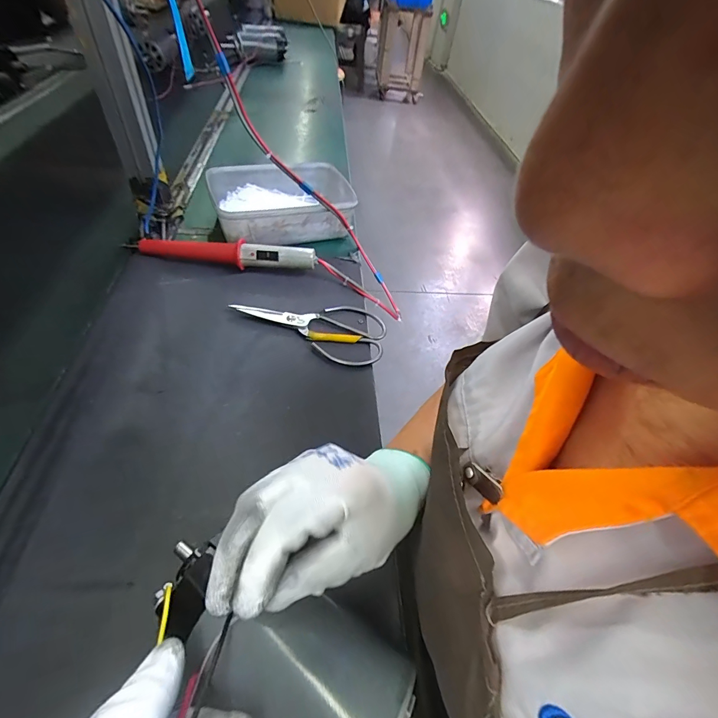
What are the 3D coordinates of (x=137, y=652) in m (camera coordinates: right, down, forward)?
(-0.155, 0.206, 0.264)

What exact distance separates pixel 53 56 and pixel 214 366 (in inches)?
62.34

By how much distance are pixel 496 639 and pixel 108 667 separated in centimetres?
27.1

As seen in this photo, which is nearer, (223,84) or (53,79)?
(53,79)

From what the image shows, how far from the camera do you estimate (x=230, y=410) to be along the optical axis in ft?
1.320

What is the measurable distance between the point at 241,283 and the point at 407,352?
100.1 centimetres

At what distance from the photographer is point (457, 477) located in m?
0.204

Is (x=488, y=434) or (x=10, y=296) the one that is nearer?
(x=488, y=434)

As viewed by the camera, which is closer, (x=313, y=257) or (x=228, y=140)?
(x=313, y=257)

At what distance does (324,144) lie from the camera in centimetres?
122.1

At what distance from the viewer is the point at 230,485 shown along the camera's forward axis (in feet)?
1.156

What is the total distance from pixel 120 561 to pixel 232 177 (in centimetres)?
56.8

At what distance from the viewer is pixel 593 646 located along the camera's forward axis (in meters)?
0.123

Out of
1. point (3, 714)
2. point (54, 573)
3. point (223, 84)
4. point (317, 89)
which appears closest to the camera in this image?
point (3, 714)

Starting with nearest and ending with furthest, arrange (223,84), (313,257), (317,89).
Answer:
(313,257)
(223,84)
(317,89)

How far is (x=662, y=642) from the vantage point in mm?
113

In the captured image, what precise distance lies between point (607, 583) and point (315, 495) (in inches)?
5.20

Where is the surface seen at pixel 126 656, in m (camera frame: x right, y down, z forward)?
(-0.162, 0.208, 0.262)

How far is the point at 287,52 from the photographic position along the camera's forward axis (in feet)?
4.605

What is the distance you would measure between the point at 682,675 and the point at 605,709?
0.023m

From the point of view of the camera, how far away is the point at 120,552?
0.994ft

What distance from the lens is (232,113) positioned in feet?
3.313

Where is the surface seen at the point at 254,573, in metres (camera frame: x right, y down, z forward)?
(-0.052, 0.108, 0.189)
